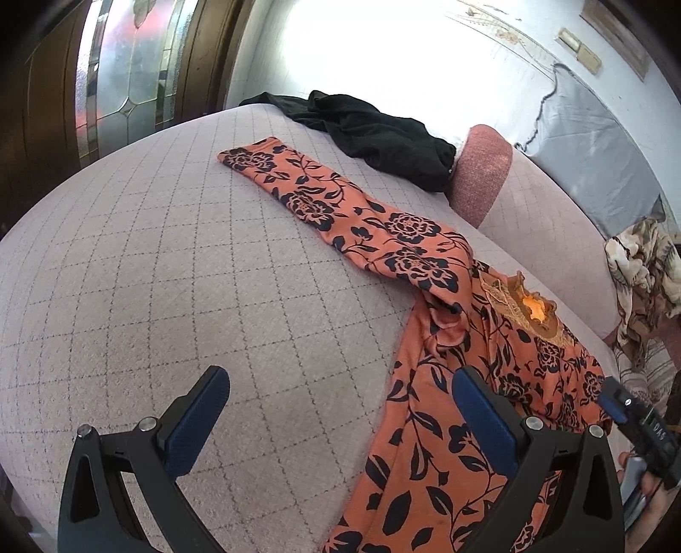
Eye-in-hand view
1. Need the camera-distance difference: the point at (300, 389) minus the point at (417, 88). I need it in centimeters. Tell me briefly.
Around -42.7 cm, I think.
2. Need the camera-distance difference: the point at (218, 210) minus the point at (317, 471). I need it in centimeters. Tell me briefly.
Around 11.1 cm, I think.
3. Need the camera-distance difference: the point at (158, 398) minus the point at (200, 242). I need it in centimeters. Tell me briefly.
Around -8.7 cm, I think.
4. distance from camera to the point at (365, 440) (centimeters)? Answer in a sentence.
That's 15.2 cm.
